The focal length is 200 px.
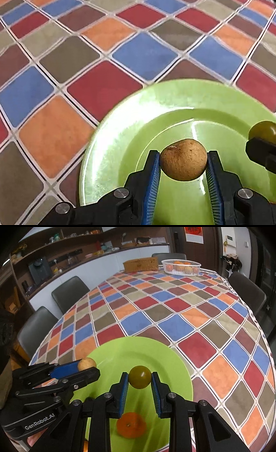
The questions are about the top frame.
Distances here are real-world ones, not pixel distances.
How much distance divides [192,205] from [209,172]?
68mm

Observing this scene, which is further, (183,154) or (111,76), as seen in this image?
(111,76)

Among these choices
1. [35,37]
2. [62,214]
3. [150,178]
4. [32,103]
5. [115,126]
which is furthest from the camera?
[35,37]

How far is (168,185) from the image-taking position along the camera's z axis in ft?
0.53

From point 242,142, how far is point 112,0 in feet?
1.11

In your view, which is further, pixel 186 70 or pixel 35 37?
pixel 35 37

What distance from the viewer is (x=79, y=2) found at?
0.34 meters

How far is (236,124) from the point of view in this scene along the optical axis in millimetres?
191

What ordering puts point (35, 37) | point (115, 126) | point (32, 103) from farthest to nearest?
1. point (35, 37)
2. point (32, 103)
3. point (115, 126)

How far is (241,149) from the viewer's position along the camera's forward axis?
0.18 m

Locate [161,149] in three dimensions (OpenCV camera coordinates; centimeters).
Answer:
(2.1, 3.4, 17.9)

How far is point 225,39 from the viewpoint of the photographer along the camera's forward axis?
0.955ft

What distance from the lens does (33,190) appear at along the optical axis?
0.523 feet

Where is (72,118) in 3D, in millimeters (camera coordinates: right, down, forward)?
(-70, 6, 202)

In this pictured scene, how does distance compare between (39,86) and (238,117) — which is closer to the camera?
(238,117)

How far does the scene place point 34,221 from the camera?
0.14 metres

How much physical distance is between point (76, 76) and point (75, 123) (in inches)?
2.54

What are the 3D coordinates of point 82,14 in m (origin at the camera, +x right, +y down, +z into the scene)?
(-0.107, -0.169, 0.313)

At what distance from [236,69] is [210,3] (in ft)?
0.71

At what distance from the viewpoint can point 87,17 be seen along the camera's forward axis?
305 millimetres

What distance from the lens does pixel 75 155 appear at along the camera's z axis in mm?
180

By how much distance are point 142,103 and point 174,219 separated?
0.11 m
